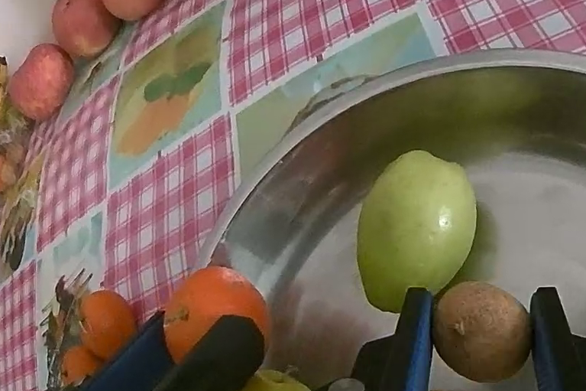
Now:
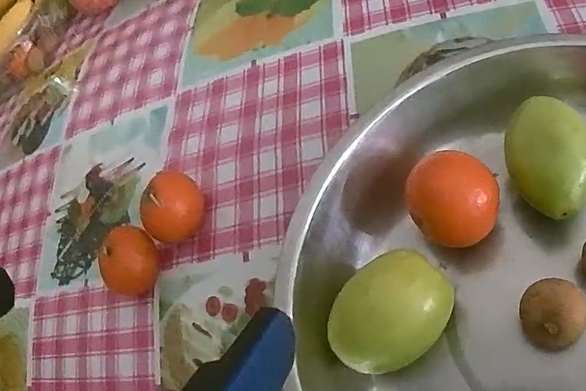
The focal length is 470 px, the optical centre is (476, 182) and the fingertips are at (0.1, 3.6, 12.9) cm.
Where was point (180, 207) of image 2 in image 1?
[107, 326]
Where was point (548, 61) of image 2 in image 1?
[419, 98]
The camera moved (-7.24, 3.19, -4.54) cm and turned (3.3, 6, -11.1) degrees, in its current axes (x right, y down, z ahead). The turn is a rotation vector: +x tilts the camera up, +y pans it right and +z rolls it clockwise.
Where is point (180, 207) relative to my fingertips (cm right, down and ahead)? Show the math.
Same point in image 1: (107, 326)
Lens distortion: too large to triangulate
Depth ≈ 19.6 cm
Right of the camera ≈ -14.4 cm
Down from the camera ≈ 1.2 cm
Offset = (right, down, depth) − fingertips = (-14.4, 1.2, 19.6) − (0.1, 3.6, 12.9) = (-14.5, -2.4, 6.7) cm
Is that point where the fingertips would close? no
